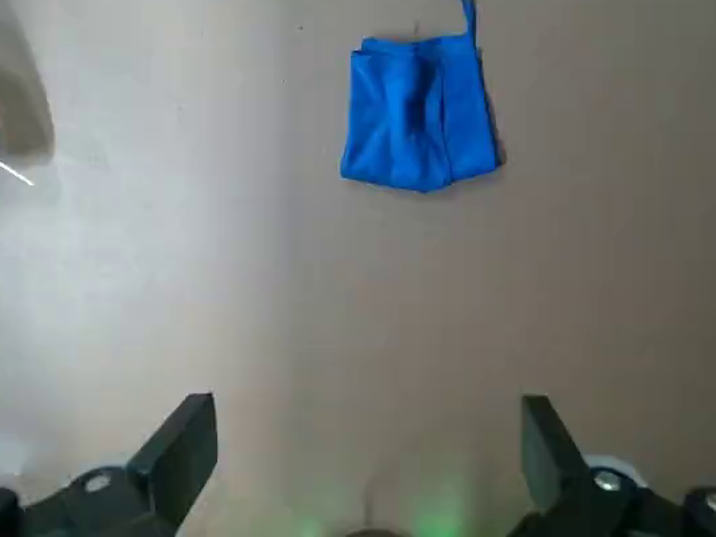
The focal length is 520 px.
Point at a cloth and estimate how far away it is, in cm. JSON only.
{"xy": [420, 131], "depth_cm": 53.3}
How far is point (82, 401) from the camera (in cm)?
62.9
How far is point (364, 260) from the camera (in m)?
0.584
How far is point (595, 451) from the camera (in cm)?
64.4
